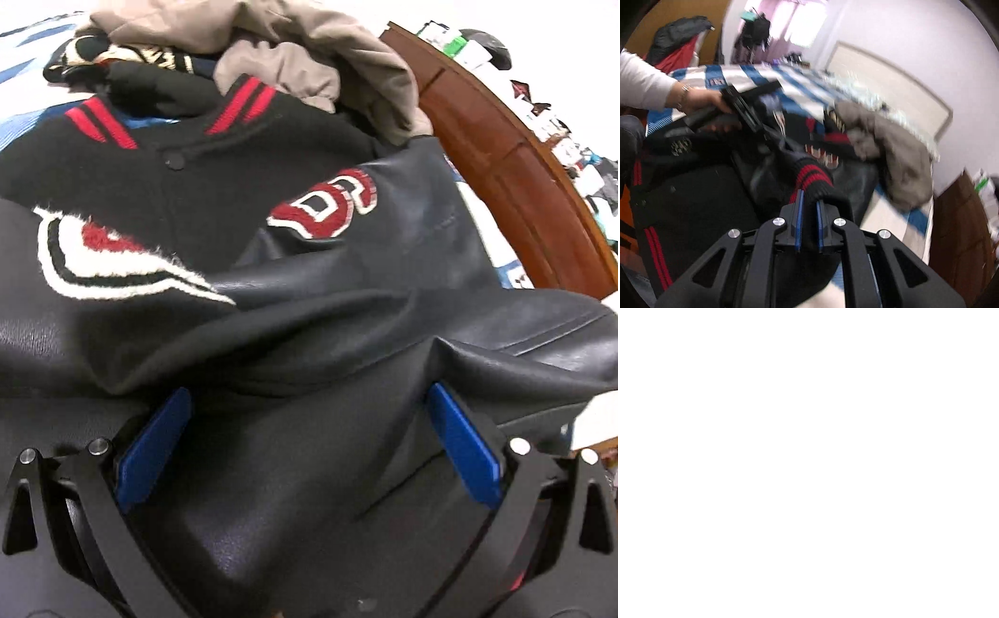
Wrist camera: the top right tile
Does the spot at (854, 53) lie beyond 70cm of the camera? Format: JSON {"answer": true}
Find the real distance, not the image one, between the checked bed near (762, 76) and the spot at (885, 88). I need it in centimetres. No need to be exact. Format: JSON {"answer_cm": 138}
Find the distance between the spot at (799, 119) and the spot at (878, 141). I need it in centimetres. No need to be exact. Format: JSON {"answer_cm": 30}
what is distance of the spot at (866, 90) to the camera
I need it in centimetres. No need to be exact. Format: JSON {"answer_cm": 145}
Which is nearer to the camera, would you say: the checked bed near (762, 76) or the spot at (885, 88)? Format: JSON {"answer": "checked bed near (762, 76)"}
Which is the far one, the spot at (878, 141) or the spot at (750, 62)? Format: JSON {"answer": "spot at (750, 62)"}
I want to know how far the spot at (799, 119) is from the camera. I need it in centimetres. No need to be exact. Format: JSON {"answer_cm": 53}
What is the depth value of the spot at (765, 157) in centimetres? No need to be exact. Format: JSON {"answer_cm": 25}
